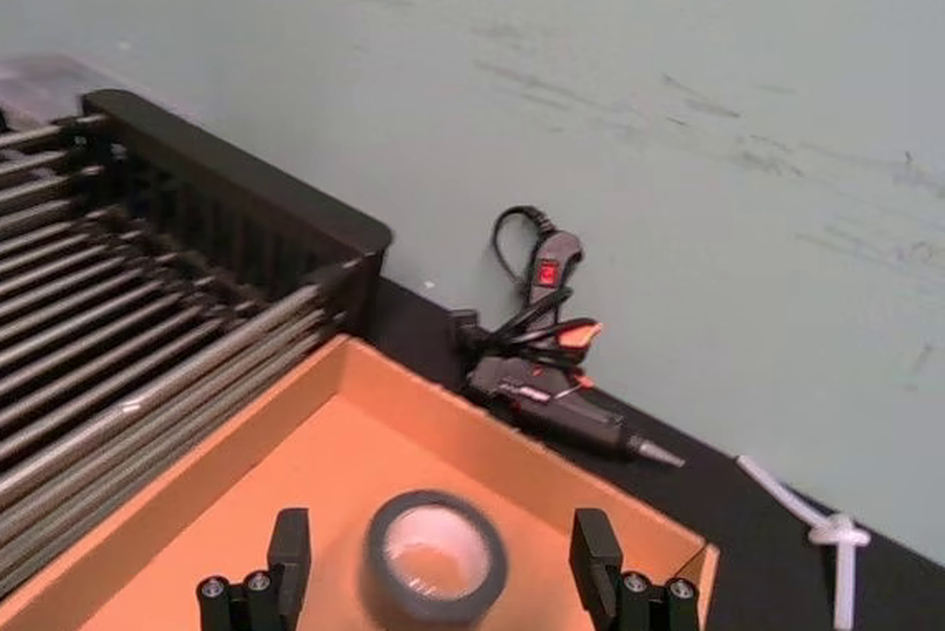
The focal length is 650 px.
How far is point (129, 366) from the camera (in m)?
0.333
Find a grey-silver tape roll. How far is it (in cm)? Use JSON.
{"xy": [436, 558], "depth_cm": 29.0}
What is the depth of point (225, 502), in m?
0.289
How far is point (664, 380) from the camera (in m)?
0.382
